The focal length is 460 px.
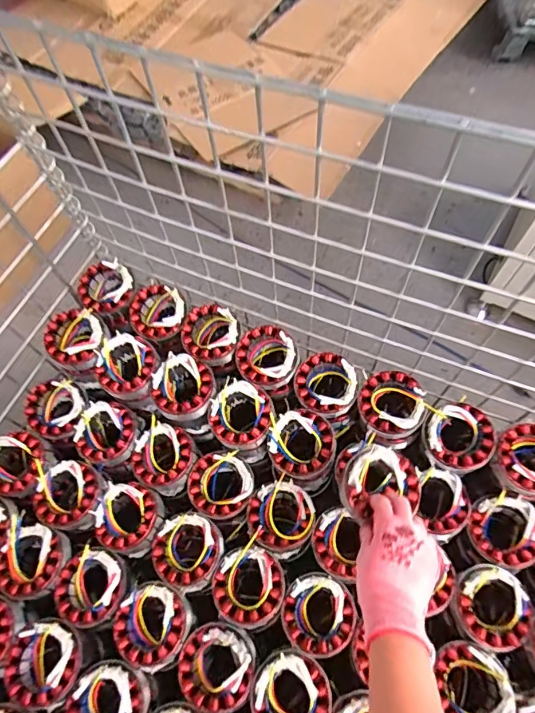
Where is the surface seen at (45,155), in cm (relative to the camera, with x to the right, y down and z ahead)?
(-26.6, -24.1, 55.2)

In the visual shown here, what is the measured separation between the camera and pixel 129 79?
4.249 feet

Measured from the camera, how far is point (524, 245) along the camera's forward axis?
91.3 centimetres

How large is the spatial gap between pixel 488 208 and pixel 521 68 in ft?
2.155

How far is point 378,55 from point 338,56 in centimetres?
10.6

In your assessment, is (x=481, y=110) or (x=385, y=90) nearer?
(x=385, y=90)

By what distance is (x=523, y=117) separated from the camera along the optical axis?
1601mm

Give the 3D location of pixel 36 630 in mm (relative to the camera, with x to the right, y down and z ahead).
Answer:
(-267, 317, 532)

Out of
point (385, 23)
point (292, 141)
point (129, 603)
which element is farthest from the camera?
point (385, 23)

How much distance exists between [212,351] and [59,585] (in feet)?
1.155

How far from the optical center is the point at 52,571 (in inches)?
22.73

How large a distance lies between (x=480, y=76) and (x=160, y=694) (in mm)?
1918

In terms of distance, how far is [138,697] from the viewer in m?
0.516

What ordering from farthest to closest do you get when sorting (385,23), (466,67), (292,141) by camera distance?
(466,67) → (385,23) → (292,141)

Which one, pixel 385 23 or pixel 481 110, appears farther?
pixel 481 110

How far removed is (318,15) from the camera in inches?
52.89

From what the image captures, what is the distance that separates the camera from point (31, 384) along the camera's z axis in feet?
2.202

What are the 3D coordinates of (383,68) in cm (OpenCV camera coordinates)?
(30.7, -76.4, 121.8)

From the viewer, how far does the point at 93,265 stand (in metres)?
0.696

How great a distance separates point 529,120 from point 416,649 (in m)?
1.813

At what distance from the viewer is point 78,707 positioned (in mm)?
515

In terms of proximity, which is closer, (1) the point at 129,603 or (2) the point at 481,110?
(1) the point at 129,603

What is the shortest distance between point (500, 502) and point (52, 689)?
22.37 inches
